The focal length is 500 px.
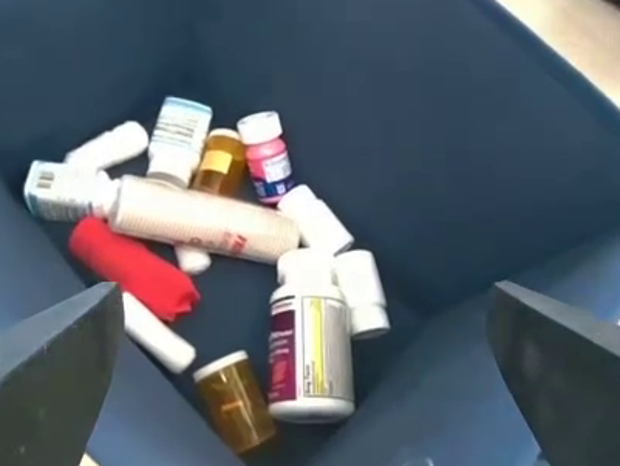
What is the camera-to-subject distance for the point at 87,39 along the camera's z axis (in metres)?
0.379

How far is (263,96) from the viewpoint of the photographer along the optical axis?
17.68 inches

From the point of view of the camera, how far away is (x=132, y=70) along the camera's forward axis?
43.8 centimetres

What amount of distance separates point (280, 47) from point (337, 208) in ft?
0.489

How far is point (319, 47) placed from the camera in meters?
0.384

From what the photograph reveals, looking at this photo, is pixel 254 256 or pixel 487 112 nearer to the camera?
pixel 487 112

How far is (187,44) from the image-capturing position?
46.2 cm

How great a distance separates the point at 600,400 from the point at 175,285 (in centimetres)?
36.1

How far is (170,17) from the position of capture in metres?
0.429

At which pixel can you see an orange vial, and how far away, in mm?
[238, 398], 382 mm

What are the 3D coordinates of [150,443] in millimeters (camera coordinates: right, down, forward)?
(-69, 90, 212)

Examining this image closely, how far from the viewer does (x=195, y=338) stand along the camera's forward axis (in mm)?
422

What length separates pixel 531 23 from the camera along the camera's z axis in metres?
2.083

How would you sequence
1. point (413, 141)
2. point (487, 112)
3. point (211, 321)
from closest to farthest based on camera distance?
point (487, 112) < point (413, 141) < point (211, 321)

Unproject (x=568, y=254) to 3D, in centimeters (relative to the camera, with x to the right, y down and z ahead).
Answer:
(15.8, 1.3, 32.2)

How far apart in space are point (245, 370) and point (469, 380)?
17.8cm

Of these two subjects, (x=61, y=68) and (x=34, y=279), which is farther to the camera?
(x=61, y=68)
